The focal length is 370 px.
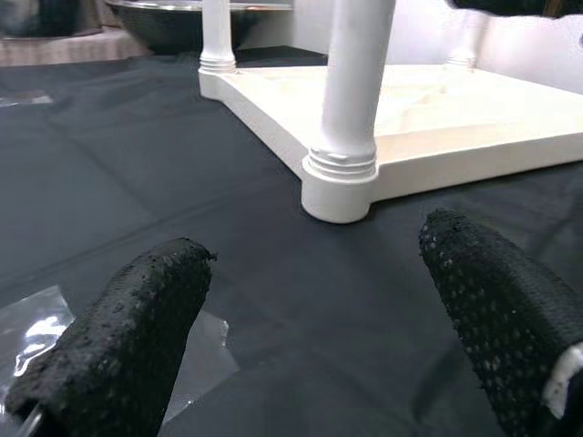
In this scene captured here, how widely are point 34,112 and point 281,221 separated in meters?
0.303

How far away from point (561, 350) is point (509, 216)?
9.59 inches

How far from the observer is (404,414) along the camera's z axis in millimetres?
134

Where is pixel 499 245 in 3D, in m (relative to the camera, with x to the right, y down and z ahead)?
(0.041, 0.006, 0.075)

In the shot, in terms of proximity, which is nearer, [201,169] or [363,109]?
[363,109]

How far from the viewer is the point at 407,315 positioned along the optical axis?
17.7 cm

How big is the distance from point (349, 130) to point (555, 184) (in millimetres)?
223

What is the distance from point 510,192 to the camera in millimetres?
306

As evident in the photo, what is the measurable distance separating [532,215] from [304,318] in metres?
0.207

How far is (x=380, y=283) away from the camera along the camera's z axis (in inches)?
7.67

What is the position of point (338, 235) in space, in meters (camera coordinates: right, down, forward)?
(0.026, 0.012, 0.230)

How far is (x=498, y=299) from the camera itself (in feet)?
0.226

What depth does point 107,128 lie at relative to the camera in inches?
13.69

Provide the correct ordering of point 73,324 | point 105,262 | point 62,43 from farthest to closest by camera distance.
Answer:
point 62,43 > point 105,262 > point 73,324

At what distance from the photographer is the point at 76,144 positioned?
0.312m

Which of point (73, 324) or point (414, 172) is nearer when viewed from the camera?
point (73, 324)

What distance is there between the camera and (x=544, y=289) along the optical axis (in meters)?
0.063

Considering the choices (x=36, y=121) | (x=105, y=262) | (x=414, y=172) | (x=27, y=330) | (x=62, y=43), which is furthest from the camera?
(x=62, y=43)

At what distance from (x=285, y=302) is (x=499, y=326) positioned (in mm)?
118

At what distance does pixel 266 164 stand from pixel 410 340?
19.3 cm

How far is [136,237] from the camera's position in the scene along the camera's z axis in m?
0.211

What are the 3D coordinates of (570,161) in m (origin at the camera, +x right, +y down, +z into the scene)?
(0.269, -0.053, 0.363)
